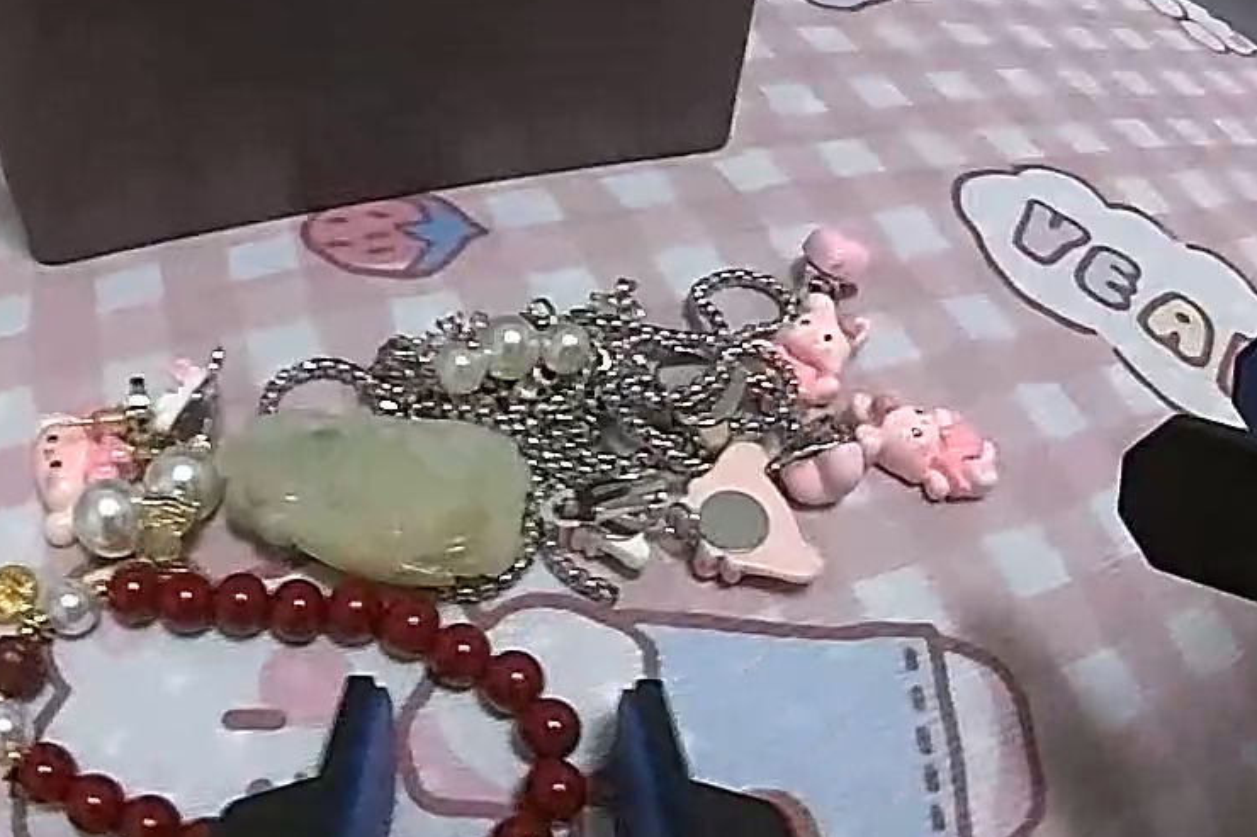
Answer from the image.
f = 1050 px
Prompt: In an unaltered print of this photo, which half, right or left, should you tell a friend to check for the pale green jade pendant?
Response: left

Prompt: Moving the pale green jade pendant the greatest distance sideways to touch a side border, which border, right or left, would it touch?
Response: right

